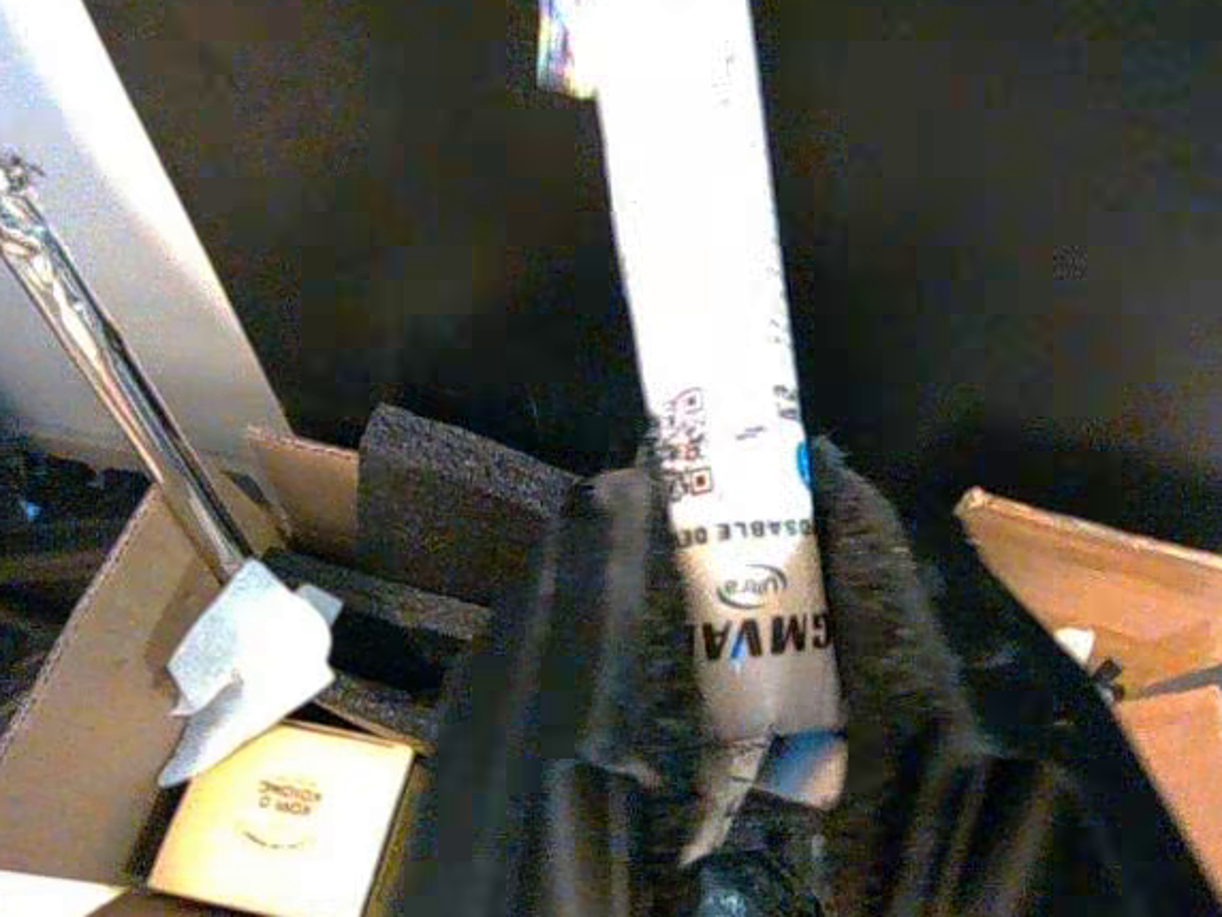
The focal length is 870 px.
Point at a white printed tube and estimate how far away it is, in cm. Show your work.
Location: (665, 43)
Edge pixels: (633, 326), (788, 306)
Size in the image = √((788 − 633)² + (326 − 306)²) = 156 px
Actual size ≈ 1.8 cm
Distance = focal length × actual size / size in the image = 870 × 1.8 / 156 = 10.0 cm
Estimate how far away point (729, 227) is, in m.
0.094
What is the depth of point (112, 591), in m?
0.349
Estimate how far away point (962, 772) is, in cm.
6.2
